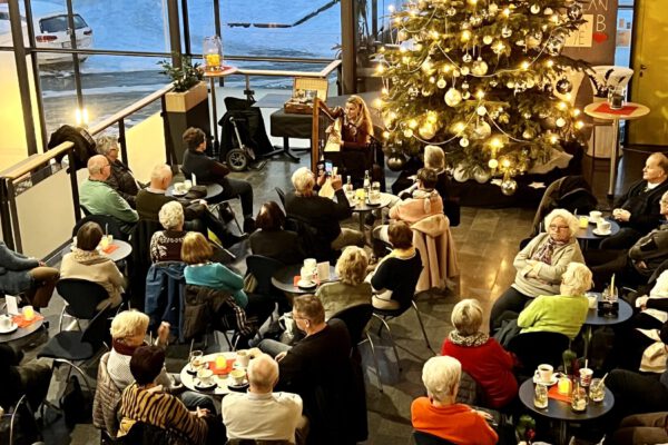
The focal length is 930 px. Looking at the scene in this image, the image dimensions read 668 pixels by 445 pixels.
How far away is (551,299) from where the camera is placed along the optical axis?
5898mm

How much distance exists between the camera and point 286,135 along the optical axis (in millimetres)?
11758

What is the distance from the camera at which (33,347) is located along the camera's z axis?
7430 millimetres

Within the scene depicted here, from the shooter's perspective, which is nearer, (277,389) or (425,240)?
(277,389)

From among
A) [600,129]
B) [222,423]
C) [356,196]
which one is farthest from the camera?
[600,129]

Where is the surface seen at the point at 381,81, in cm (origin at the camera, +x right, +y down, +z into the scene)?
(66, -196, 1294)

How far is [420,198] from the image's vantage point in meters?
7.84

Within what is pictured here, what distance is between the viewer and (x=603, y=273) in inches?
297

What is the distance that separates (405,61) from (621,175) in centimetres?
317

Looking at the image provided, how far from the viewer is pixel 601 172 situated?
440 inches

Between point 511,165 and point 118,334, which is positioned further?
point 511,165

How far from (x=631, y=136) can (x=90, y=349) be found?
8.21 meters

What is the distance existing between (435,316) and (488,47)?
10.8 ft

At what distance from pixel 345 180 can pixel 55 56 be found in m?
16.4

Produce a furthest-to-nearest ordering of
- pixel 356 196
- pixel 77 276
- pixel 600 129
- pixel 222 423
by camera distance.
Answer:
1. pixel 600 129
2. pixel 356 196
3. pixel 77 276
4. pixel 222 423

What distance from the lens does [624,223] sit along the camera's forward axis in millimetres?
8047

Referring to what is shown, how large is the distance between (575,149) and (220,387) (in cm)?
605

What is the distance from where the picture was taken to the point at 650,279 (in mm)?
6805

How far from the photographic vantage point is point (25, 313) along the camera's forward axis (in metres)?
6.39

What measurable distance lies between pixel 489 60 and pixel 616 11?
2.69 m

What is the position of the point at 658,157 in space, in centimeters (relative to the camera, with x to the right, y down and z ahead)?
(275, -55, 787)

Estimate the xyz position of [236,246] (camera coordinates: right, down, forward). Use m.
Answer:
(-0.98, 0.24, 9.30)
